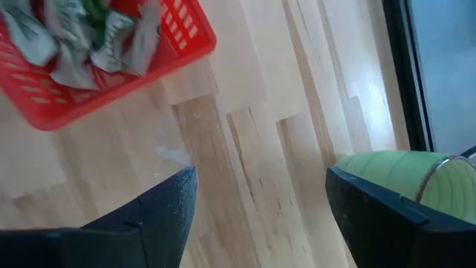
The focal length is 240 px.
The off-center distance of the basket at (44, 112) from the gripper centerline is 4.7in left.
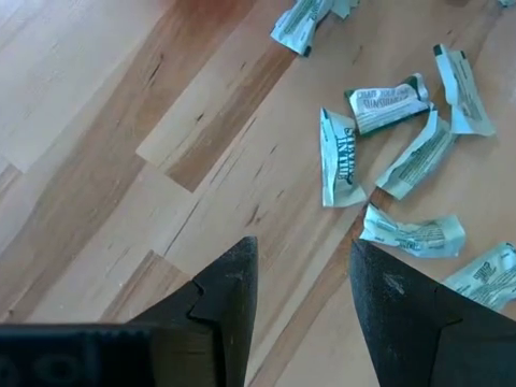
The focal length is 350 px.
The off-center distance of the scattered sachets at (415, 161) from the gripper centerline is 2.9in right.
